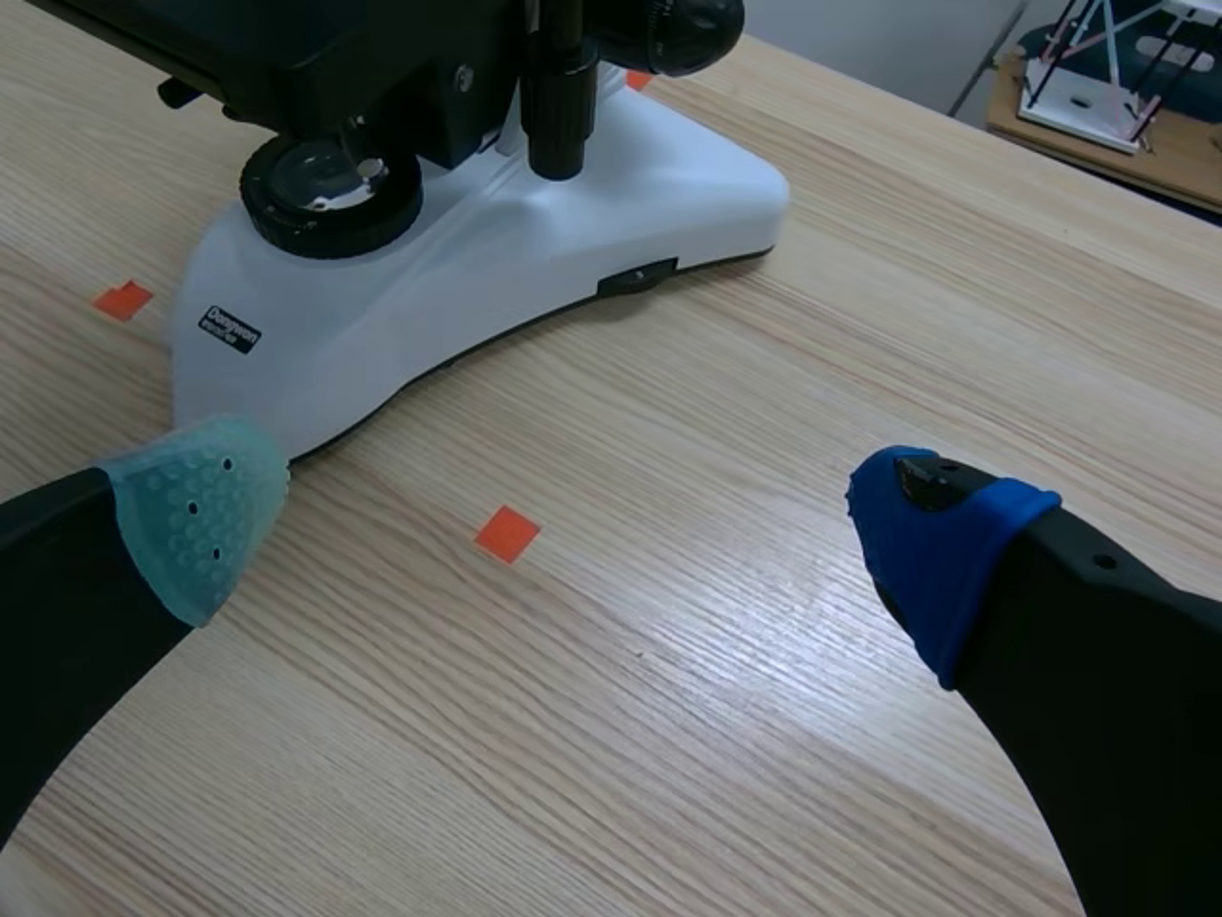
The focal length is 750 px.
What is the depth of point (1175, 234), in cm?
43.5
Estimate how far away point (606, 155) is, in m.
0.34
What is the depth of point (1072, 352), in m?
0.38
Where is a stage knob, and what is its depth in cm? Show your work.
Pixel: (556, 86)
Edge pixels: (519, 87), (593, 92)
Apparent size = √((593 - 519)² + (92 - 87)²) = 74 px
True size ≈ 2.6 cm
Distance from the camera = focal length × true size / apparent size = 750 × 2.6 / 74 = 26.4 cm
